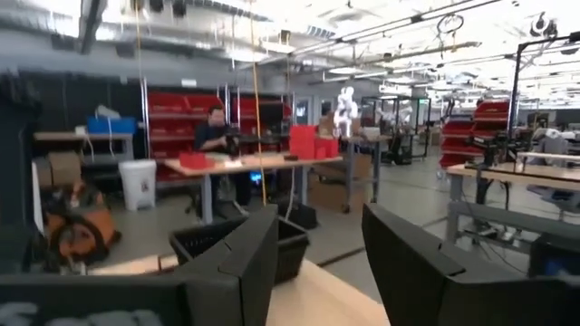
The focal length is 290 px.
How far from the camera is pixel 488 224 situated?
2345 millimetres

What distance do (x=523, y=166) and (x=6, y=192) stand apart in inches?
108.72

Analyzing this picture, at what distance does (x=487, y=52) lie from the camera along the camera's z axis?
182.56 inches

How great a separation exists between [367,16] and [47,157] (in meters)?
4.422

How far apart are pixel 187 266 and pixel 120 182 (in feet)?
13.602

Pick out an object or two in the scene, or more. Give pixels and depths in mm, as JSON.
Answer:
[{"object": "black basket", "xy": [290, 254], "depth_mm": 373}]

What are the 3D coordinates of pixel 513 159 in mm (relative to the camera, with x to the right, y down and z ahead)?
(1794, -38, 2342)

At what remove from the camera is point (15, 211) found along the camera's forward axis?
459 millimetres

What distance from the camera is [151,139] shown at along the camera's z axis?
386.7cm

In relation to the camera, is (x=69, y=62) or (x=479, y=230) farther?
(x=69, y=62)

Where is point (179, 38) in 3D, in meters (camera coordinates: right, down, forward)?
(-1.636, -1.850, 4.269)

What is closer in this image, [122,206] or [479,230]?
[479,230]

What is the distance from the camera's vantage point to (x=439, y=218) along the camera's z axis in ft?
10.666

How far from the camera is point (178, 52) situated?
4.468 m

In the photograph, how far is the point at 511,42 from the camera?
4439 mm

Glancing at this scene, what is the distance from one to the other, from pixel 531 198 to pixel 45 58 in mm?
5881

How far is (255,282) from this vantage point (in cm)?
6.9
